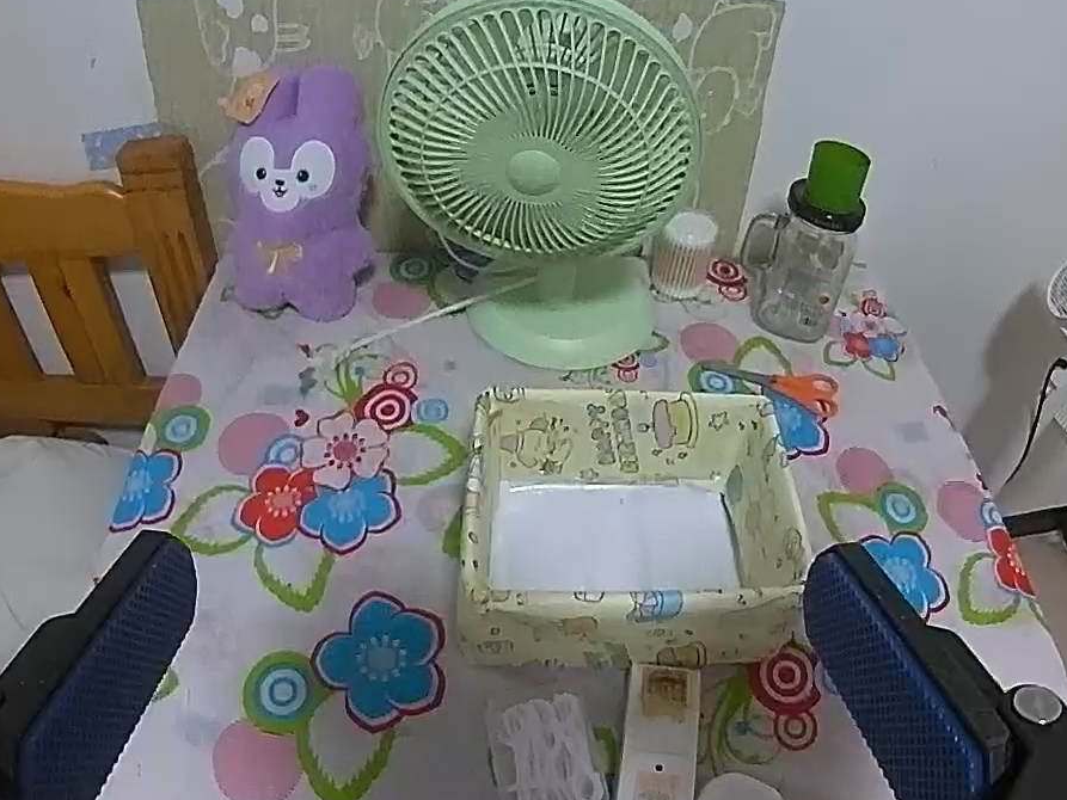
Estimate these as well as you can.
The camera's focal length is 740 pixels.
In a mirrored, selfie-style preview of this shot, which way from the purple plush rabbit at x=296, y=244 is the green desk fan at x=535, y=125: right or left? -> Left.
A point further along the ray from the purple plush rabbit at x=296, y=244 past the green desk fan at x=535, y=125 lies on which side of the green desk fan at x=535, y=125, right or left? -> Right.
